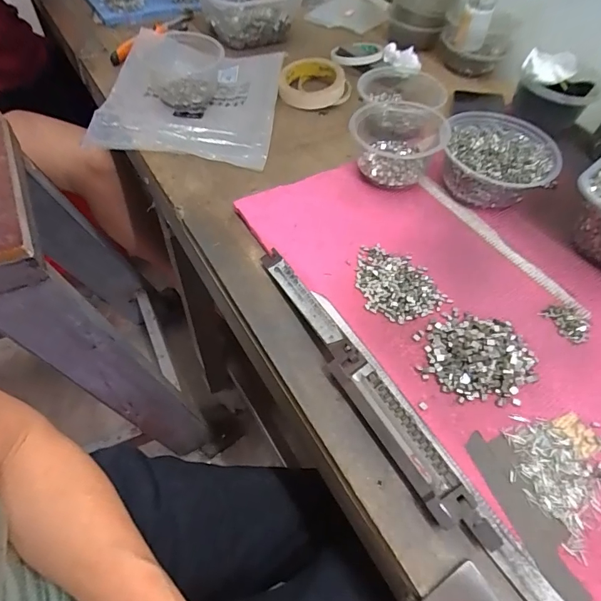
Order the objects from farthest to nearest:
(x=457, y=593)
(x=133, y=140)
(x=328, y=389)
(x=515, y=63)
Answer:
(x=515, y=63), (x=133, y=140), (x=328, y=389), (x=457, y=593)

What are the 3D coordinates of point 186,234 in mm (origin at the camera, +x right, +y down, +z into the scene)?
(-128, -74, 477)

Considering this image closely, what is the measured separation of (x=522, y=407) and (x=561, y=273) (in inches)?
7.13

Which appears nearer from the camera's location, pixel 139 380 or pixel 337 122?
pixel 337 122

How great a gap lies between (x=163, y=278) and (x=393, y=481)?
98.4 centimetres

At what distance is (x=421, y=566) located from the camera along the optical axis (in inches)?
11.76

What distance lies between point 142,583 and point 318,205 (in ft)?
1.238

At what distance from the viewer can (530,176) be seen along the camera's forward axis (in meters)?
0.458

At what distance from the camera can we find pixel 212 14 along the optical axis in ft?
2.291

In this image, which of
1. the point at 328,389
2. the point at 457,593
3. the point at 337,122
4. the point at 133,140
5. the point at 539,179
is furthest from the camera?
the point at 337,122

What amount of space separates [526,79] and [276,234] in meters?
0.404

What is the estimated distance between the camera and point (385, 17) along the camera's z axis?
0.787 m

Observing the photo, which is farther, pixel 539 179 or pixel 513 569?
pixel 539 179

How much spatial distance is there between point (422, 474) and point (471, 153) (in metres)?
0.345

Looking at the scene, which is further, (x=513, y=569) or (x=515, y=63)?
(x=515, y=63)

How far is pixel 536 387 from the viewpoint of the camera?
372mm

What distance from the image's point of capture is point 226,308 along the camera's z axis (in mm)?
448

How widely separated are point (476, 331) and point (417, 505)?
15.9 centimetres

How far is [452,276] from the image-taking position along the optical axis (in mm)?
440

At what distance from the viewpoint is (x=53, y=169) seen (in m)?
0.755

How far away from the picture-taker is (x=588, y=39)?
64.0 centimetres

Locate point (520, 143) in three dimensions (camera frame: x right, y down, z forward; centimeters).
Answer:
(25.1, -18.0, 48.3)

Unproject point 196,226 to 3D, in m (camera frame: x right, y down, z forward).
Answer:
(-0.115, -0.082, 0.469)
